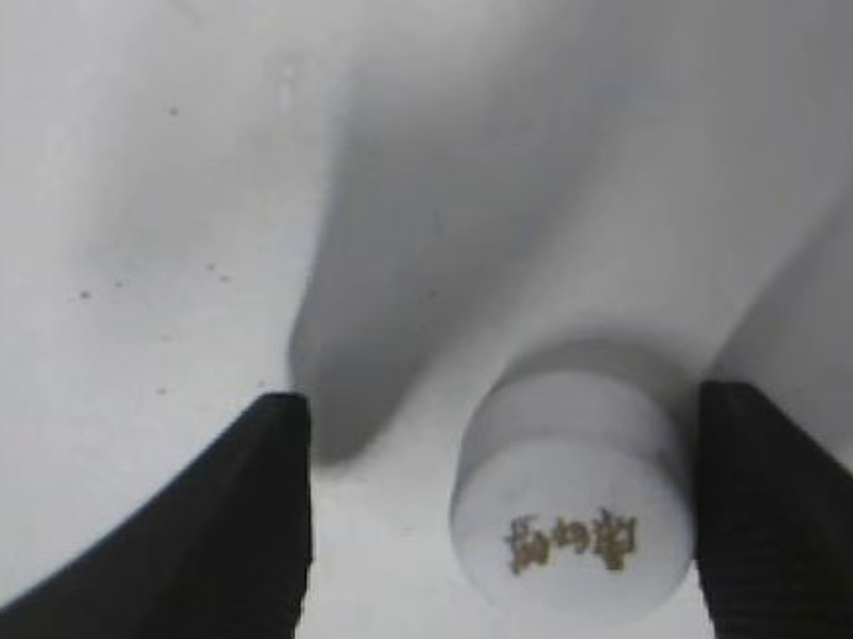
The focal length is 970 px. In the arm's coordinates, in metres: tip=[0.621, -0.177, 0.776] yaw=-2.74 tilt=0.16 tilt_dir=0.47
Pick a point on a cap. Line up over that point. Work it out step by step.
Cap: pixel (574, 507)
Where the gripper would land: (505, 456)
Offset right in the picture ≈ 0.009 m
Offset up in the picture ≈ 0.004 m
Picture right, in the arm's axes = (cos(yaw), sin(yaw)) = (cos(-2.74), sin(-2.74)) = (-0.920, -0.391)
Picture up, in the arm's axes = (-sin(yaw), cos(yaw)) = (0.391, -0.920)
Move = offset right × picture right + offset up × picture up = 0.009 × (-0.920, -0.391) + 0.004 × (0.391, -0.920) = (-0.007, -0.007) m
New position = tip + move = (0.621, -0.177) + (-0.007, -0.007) = (0.614, -0.184) m
Length of the move = √((-0.007)² + (-0.007)²) = 0.010 m
Lined up to begin with (within 0.02 m)? 0.010 < 0.02, so yes
